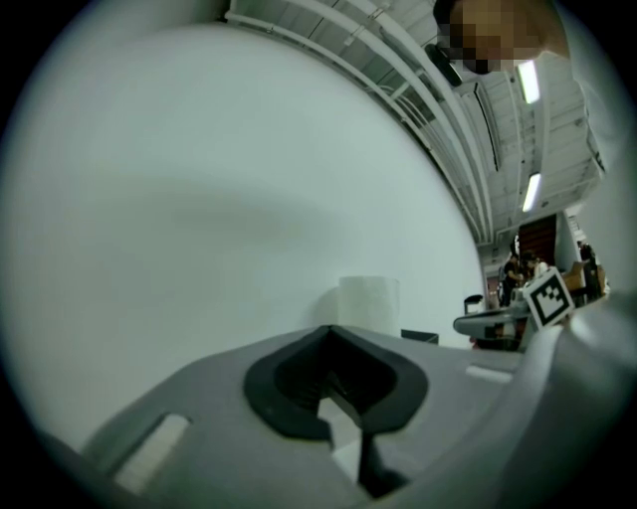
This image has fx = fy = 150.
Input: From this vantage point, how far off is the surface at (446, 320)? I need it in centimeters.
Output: 57.4 cm
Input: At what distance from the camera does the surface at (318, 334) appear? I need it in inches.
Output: 3.7 in
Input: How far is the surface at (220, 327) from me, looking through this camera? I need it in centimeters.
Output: 15.4 cm
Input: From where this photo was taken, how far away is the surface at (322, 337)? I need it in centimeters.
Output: 9.3 cm
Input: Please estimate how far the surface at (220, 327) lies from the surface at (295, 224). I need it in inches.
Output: 7.3 in
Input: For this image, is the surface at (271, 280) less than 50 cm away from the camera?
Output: yes
